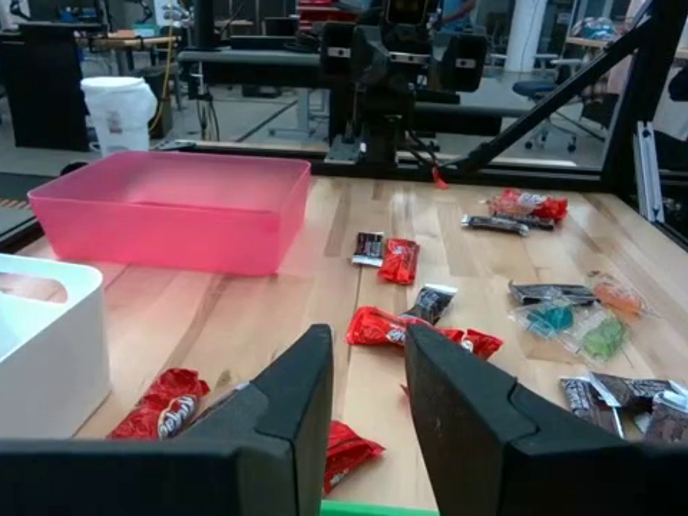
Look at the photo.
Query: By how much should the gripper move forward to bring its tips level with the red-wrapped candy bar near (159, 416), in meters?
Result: Still 0.124 m.
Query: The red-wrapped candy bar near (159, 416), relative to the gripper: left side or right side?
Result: Easy: left.
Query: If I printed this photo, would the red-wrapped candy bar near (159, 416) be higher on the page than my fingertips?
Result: No.
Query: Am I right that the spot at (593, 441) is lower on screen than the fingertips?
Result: Yes.
